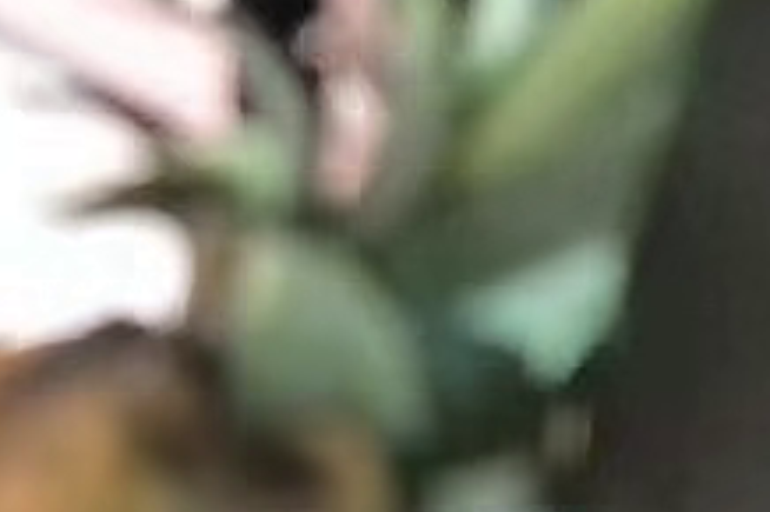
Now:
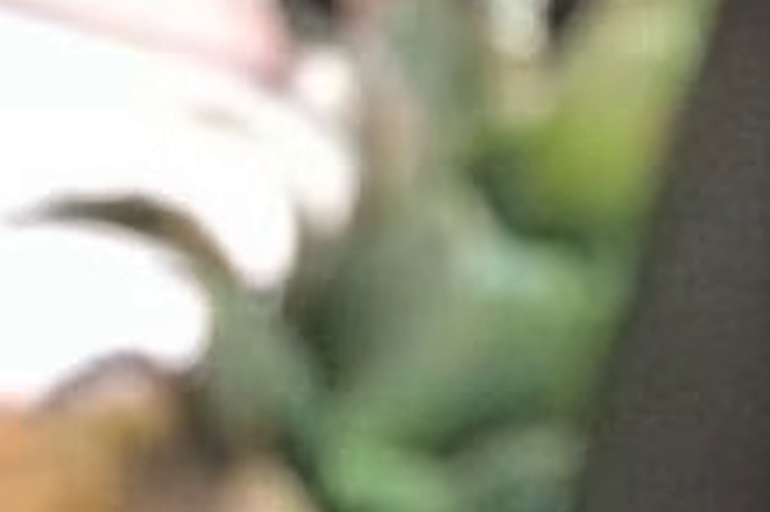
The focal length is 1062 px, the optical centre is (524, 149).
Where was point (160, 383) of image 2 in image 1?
moved
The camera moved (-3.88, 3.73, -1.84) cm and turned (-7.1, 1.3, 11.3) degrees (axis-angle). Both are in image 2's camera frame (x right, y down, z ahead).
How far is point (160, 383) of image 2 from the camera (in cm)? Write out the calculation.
Same point in image 1: it moved, so can't triangulate
Depth by eye ~ 8.6 cm
